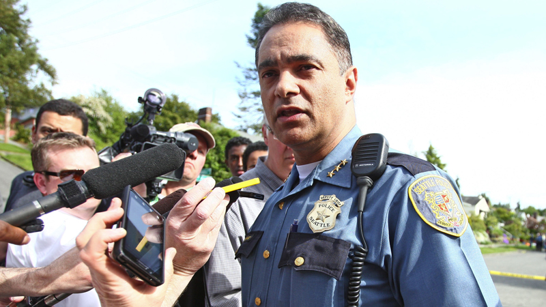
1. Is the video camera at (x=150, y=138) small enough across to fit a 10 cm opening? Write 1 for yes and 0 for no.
0
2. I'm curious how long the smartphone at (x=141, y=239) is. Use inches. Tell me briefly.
The true length of the smartphone at (x=141, y=239), not its pixel size, is 5.1 in.
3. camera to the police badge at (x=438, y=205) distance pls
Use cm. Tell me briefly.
The police badge at (x=438, y=205) has a depth from the camera of 68.0 cm.
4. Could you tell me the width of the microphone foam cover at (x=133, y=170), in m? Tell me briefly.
The span of the microphone foam cover at (x=133, y=170) from edge to edge is 0.047 m.
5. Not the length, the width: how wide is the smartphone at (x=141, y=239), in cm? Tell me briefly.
The true width of the smartphone at (x=141, y=239) is 6.5 cm.
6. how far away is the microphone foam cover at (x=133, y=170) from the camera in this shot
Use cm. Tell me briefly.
The microphone foam cover at (x=133, y=170) sits 76.5 cm from the camera.
